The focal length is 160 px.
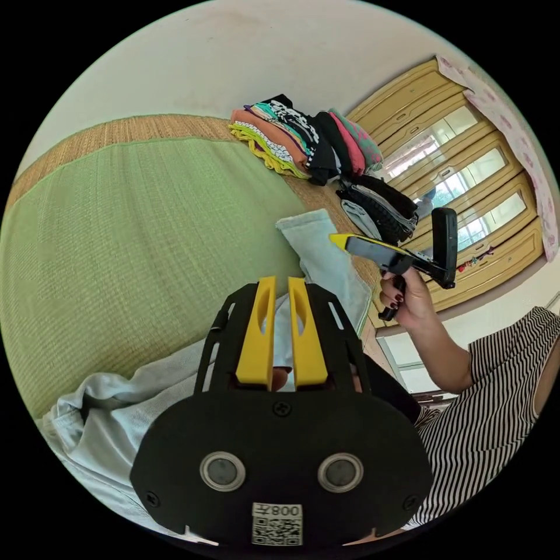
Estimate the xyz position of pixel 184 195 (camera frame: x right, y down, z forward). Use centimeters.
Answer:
(-22.9, -21.1, 31.3)

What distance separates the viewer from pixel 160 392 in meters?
0.165

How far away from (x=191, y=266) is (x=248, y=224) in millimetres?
184

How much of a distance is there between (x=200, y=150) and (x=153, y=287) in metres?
0.472

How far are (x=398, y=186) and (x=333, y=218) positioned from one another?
0.873 meters

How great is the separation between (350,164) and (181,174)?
90.4 cm

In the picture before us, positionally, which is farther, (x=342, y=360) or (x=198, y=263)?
(x=198, y=263)

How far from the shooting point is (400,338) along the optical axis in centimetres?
162.0

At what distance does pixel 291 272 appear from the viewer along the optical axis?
0.417 m

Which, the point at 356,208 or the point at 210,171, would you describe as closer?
the point at 210,171

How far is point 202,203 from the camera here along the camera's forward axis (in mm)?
335

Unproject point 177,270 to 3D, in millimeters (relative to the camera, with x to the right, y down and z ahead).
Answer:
(-188, -26, 261)

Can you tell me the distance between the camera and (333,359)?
0.222ft

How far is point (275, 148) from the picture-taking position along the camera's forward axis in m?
0.512

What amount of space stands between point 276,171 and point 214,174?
0.261 m

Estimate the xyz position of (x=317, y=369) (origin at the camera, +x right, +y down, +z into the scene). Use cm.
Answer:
(1.6, 3.7, 6.5)

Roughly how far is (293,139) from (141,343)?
0.767 meters

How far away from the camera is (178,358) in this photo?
7.93 inches

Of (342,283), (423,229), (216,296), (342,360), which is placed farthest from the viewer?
(423,229)

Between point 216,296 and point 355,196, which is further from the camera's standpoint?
point 355,196

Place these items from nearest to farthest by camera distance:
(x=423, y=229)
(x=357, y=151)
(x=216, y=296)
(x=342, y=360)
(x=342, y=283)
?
(x=342, y=360) < (x=216, y=296) < (x=342, y=283) < (x=357, y=151) < (x=423, y=229)

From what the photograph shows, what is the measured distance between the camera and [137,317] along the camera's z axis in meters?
0.197

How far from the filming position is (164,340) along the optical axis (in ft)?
0.694
